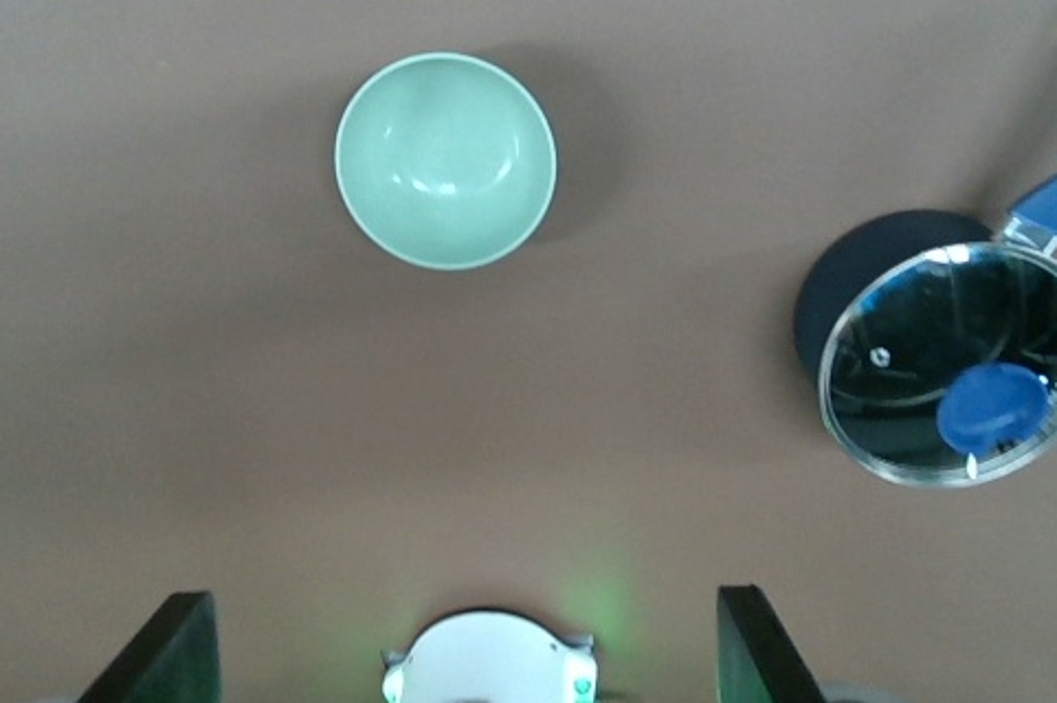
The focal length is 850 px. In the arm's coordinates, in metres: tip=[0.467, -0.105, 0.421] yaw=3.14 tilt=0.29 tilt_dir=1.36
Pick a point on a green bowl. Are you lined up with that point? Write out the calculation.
Green bowl: pixel (444, 148)
Going straight down, the gripper lands at: (539, 137)
Offset right in the picture ≈ -0.064 m
Offset up in the picture ≈ -0.014 m
Picture right, in the arm's axes = (cos(yaw), sin(yaw)) = (cos(3.14), sin(3.14)) = (-1.000, 0.002)
Picture up, in the arm's axes = (-sin(yaw), cos(yaw)) = (-0.002, -1.000)
Move = offset right × picture right + offset up × picture up = -0.064 × (-1.000, 0.002) + (-0.014) × (-0.002, -1.000) = (0.064, 0.014) m
Target = tip + move = (0.467, -0.105) + (0.064, 0.014) = (0.531, -0.091) m
Distance to move = √(0.064² + 0.014²) = 0.066 m
Lined up (within 0.02 m)? 0.066 ≥ 0.02, so no
